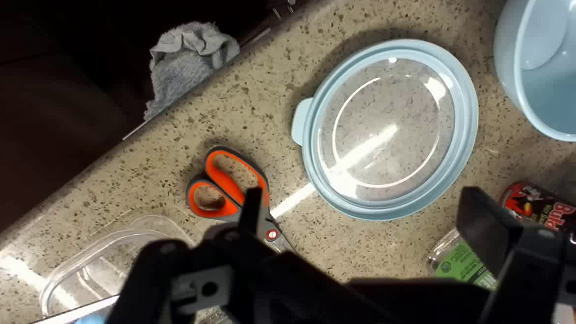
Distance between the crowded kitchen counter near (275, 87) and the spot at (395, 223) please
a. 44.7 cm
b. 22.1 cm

b. 22.1 cm

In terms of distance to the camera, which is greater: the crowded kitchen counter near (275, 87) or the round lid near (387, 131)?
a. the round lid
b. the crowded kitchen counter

a. the round lid

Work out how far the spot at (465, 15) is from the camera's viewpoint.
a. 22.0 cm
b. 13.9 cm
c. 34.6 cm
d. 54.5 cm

c. 34.6 cm

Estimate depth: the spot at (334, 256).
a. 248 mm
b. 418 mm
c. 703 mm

b. 418 mm

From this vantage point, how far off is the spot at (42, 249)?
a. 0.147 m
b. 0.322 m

b. 0.322 m

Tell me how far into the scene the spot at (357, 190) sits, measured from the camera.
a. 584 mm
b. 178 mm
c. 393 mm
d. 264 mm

c. 393 mm

